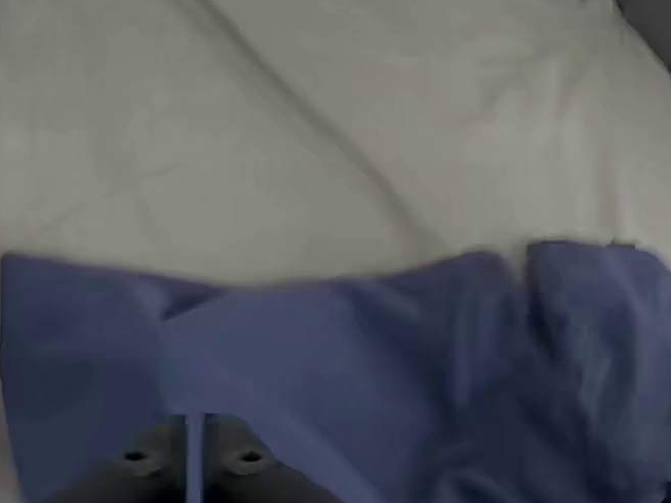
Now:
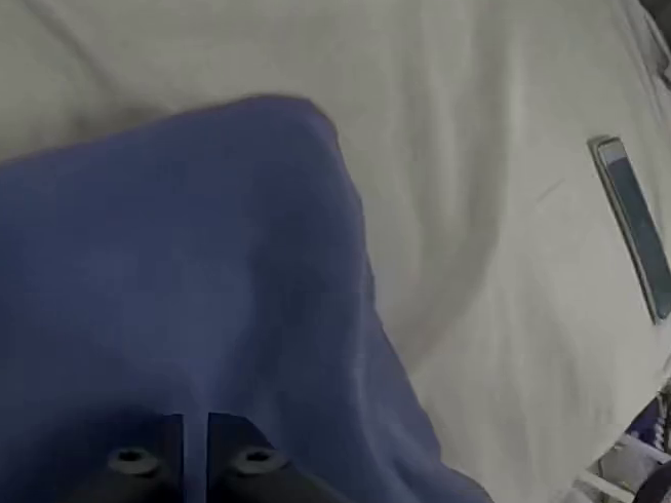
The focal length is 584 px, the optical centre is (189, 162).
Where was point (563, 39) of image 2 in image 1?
[656, 176]
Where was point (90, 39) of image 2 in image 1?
[379, 177]
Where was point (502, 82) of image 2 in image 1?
[616, 213]
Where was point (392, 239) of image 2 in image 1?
hidden
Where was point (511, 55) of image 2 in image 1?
[621, 191]
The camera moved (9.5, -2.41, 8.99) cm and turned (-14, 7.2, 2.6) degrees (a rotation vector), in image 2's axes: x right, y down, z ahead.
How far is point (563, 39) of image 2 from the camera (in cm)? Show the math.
Same point in image 1: (656, 176)
Lens distortion: too large to triangulate
Estimated depth ≈ 45.3 cm
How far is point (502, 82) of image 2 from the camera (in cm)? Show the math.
Same point in image 1: (616, 213)
Lens distortion: too large to triangulate
Estimated depth ≈ 35.0 cm
